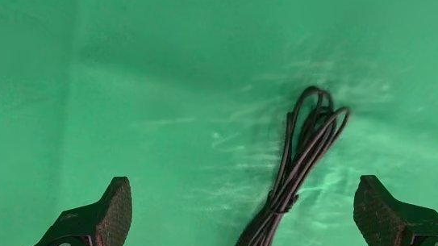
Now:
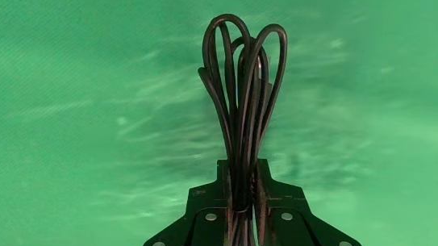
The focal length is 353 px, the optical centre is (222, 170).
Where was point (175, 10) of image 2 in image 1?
[268, 55]
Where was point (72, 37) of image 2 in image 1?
[188, 70]
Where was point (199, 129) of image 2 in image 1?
[275, 145]
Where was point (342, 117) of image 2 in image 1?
[384, 142]
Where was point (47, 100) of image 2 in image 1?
[162, 116]
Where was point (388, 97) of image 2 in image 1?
[420, 129]
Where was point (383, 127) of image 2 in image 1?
[414, 152]
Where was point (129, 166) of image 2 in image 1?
[218, 170]
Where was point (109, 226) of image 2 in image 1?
[196, 214]
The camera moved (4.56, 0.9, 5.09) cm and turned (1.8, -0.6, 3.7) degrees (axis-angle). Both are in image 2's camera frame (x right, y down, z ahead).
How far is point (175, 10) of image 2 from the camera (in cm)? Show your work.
In image 1: (268, 55)
Lens distortion: small
With the camera's turn undone = (268, 55) rotated by (-1.8, 0.6, -3.7) degrees = (264, 64)
Parallax in x = 264 - 175 = 89 px
Pixels from centre = 264 - 222 = 42 px
Depth = (focal length · move right - pixels from centre · move ahead) / parallax = (353 · 4.56 - 42 · 5.09) / 89 = (1609.68 - 213.78) / 89 = 1395.9 / 89 = 15.7 cm
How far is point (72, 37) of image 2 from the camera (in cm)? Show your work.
In image 1: (188, 70)
Lens distortion: small
With the camera's turn undone = (188, 70) rotated by (-1.8, 0.6, -3.7) degrees = (186, 84)
Parallax in x = 186 - 72 = 114 px
Pixels from centre = 186 - 222 = -36 px
Depth = (focal length · move right - pixels from centre · move ahead) / parallax = (353 · 4.56 - (-36) · 5.09) / 114 = (1609.68 - (-183.24)) / 114 = 1792.92 / 114 = 15.7 cm
